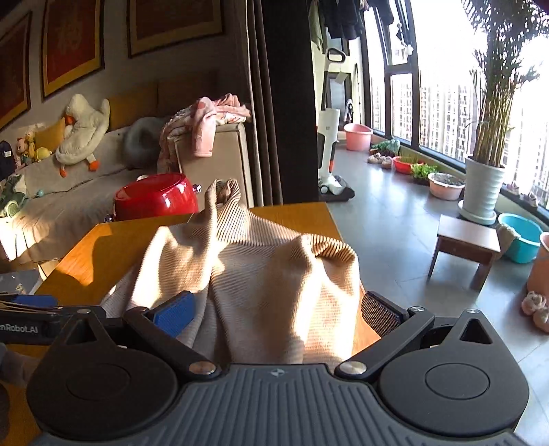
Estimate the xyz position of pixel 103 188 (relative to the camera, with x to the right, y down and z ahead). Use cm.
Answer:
(-85.0, -21.3, 103.1)

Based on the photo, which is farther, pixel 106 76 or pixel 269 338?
pixel 106 76

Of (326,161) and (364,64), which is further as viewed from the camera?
(364,64)

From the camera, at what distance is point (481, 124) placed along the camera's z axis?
1.161 m

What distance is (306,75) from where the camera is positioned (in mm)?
1180

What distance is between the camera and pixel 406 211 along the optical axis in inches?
64.92

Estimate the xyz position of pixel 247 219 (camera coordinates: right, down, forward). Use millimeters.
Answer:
(-47, -20, 394)

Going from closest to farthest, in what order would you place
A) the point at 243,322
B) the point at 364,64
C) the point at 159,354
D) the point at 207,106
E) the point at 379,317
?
the point at 159,354, the point at 379,317, the point at 243,322, the point at 207,106, the point at 364,64

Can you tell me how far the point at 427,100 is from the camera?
2129 millimetres

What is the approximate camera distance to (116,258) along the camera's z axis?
378 mm

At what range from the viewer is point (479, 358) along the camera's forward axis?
1.89 inches

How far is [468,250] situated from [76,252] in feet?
4.340

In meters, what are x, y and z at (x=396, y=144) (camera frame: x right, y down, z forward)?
(1.440, -1.063, 2.728)

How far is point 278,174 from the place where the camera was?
1136mm

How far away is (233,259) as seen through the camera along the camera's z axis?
1.029 feet

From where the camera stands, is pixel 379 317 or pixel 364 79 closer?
pixel 379 317

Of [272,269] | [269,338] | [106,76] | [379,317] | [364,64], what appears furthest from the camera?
[364,64]

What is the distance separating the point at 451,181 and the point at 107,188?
2.451m

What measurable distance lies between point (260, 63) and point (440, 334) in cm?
109.4

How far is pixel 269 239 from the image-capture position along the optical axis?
1.153ft

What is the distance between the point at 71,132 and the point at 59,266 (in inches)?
61.38

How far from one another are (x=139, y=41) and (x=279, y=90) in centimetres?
111.0

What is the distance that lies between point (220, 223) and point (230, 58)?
1493mm
